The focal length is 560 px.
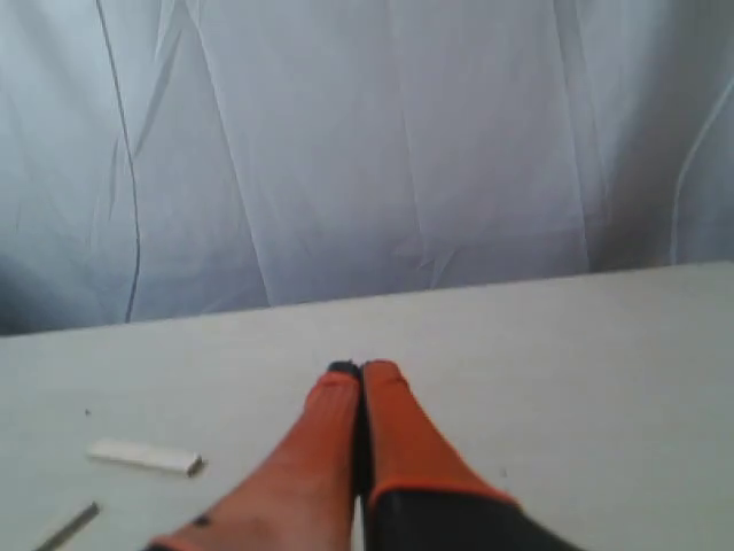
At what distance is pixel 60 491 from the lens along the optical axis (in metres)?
0.463

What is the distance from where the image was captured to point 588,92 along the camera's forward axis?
2.291ft

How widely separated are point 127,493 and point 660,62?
714 millimetres

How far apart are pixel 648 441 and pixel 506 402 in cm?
11.0

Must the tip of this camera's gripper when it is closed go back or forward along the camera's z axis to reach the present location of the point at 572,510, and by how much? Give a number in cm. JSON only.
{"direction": "forward", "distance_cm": 25.3}

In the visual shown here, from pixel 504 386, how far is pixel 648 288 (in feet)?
0.798

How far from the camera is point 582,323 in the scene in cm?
58.5

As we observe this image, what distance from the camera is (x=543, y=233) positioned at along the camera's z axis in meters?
0.769

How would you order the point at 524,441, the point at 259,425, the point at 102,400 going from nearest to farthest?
the point at 524,441
the point at 259,425
the point at 102,400

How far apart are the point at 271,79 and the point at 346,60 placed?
0.103 m

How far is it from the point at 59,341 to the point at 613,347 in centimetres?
65.7

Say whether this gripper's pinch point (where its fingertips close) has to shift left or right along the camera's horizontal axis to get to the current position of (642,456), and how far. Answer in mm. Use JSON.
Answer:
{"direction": "right", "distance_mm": 198}

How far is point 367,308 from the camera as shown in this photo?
0.690m

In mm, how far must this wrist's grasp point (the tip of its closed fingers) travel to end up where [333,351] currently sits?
492

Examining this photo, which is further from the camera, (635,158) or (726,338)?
(635,158)

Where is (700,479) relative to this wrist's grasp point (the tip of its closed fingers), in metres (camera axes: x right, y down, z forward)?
(0.224, 0.119, 0.260)

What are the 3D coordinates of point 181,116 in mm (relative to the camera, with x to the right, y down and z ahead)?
(-248, -183, 767)

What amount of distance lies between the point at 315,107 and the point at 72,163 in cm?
36.1

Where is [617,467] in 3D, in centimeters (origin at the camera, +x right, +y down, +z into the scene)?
(17.7, 15.1, 40.0)

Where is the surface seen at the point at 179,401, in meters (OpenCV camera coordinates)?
(-0.184, 0.147, 0.562)

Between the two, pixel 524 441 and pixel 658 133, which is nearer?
pixel 524 441

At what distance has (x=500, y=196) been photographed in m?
0.759

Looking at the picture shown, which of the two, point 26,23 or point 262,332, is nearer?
point 262,332

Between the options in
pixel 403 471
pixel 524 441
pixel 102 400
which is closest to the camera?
pixel 403 471

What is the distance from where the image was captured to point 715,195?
729 mm

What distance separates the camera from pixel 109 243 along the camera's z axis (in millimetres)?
852

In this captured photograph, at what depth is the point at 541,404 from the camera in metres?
0.475
